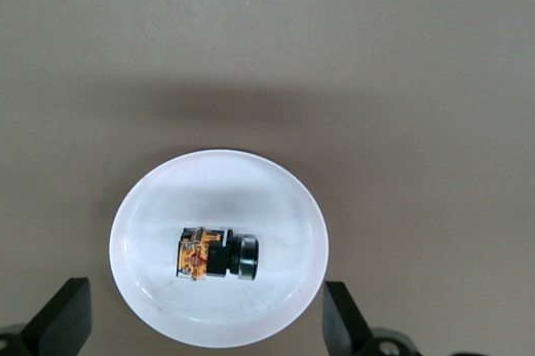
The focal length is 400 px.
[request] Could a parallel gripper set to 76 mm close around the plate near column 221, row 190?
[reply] No.
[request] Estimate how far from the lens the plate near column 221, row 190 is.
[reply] 342 mm.
